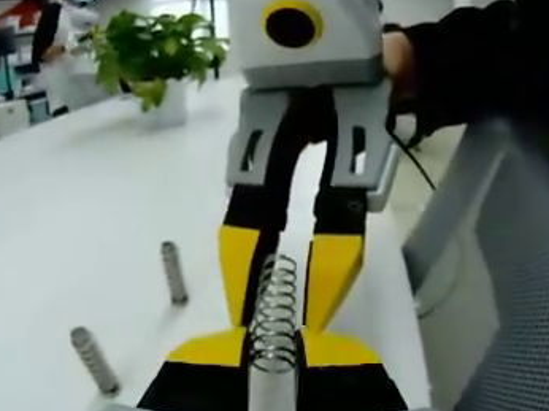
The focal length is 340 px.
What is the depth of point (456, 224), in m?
0.281
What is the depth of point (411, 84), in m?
0.247
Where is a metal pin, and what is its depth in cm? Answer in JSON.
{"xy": [88, 351], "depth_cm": 15.2}
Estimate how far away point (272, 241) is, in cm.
15.3
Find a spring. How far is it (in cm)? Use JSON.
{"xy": [275, 322], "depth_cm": 11.7}
